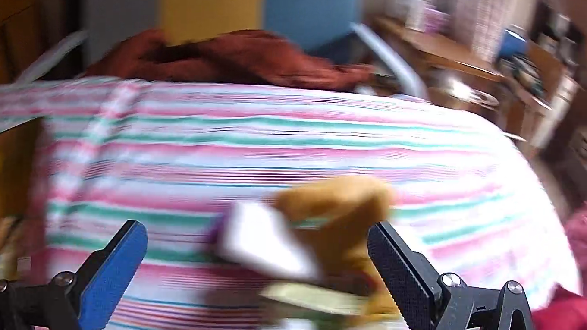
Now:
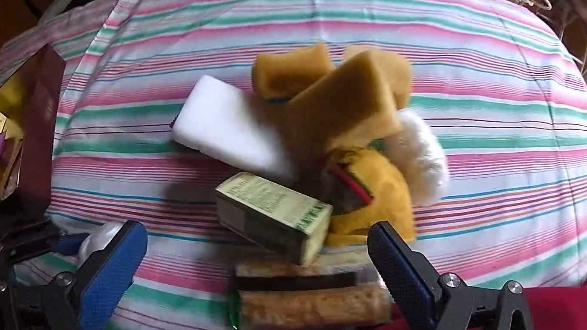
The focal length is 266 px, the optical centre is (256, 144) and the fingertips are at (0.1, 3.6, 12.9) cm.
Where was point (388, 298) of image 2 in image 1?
out of view
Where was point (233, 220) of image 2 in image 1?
[287, 318]
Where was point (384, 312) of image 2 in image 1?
out of view
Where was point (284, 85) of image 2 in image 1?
[317, 211]
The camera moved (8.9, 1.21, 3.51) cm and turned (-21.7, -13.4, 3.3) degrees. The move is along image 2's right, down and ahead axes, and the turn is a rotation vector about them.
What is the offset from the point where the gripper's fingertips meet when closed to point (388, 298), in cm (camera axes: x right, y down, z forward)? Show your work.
Match in image 1: out of view, so can't triangulate
Depth ≈ 13.0 cm
Right of the camera ≈ 8.2 cm
Down from the camera ≈ 9.6 cm
From the fingertips = (right, down, depth) − fingertips = (8.2, 9.6, 13.0) − (0.1, 3.6, 12.9) = (8.1, 6.0, 0.1) cm
Would closing now pinch that exact spot? no
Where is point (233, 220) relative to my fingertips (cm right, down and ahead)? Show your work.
Match in image 1: (287, 318)
Lens distortion: large, but it mostly cancels out here
Without the rotation = (287, 318) rotated by (21.7, 13.4, -3.3) degrees = (350, 200)
Disparity in x = 350 − 233 = 117 px
Pixels from centre = 350 − 256 = 94 px
Depth = (focal length × move right − pixels from centre × move ahead) / disparity = (266 × 8.9 − 94 × 3.51) / 117 = (2367.4 − 329.94) / 117 = 2037.46 / 117 = 17.4 cm
Right of the camera = (x − centre x) × depth / focal length = (233 − 256) × 17.4 / 266 = -1.5 cm
Down from the camera = (y − centre y) × depth / focal length = (220 − 144) × 17.4 / 266 = 5.0 cm
From the fingertips = (right, down, depth) − fingertips = (-1.5, 5.0, 17.4) − (0.1, 3.6, 12.9) = (-1.6, 1.4, 4.5) cm
Would closing now pinch that exact spot? no
